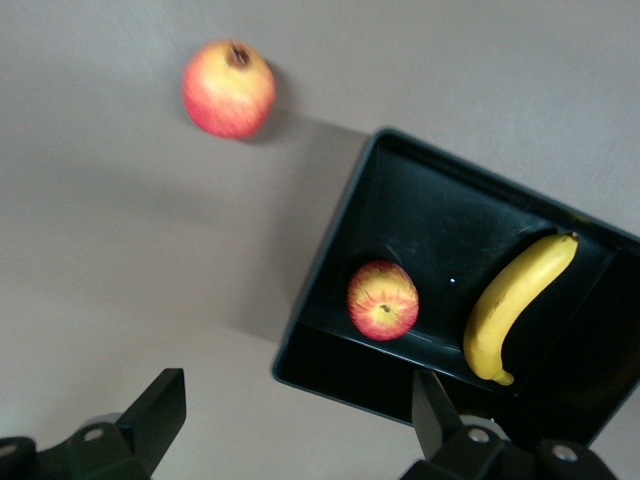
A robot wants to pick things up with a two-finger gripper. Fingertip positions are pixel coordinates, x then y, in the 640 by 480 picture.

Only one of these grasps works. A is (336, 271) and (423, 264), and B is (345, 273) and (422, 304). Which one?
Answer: B

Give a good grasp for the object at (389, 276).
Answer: [[338, 308], [423, 284]]

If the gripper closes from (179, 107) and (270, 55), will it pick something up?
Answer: Yes

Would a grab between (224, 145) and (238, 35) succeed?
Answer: Yes

